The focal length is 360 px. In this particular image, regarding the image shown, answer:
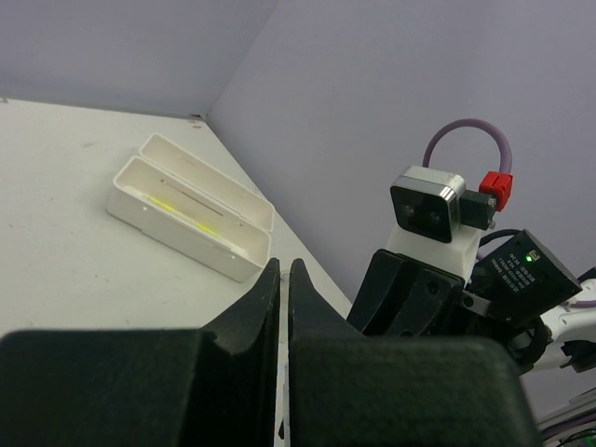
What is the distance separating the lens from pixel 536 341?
314mm

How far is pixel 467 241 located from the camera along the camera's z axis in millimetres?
226

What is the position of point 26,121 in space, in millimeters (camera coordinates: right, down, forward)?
(-440, -166, 570)

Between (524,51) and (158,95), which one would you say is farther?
(158,95)

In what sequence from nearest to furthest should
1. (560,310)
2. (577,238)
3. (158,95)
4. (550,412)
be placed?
(560,310)
(577,238)
(550,412)
(158,95)

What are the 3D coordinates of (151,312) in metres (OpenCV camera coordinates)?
(-0.206, 0.116, 0.487)

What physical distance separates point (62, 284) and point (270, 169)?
0.577 meters

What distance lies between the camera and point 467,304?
21.7 centimetres

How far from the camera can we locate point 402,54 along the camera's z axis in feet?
2.410

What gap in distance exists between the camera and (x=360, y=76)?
30.84 inches

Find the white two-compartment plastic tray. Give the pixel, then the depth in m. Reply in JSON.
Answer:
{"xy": [186, 237], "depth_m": 0.570}

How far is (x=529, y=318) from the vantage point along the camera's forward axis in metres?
0.264

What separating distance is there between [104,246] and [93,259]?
0.030 metres

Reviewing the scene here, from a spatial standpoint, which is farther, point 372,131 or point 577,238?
point 372,131

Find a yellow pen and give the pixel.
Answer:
(205, 228)

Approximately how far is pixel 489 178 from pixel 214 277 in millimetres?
476

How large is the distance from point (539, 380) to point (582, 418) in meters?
0.082

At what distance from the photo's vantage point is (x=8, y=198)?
1.524ft

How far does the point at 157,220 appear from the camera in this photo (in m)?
0.550
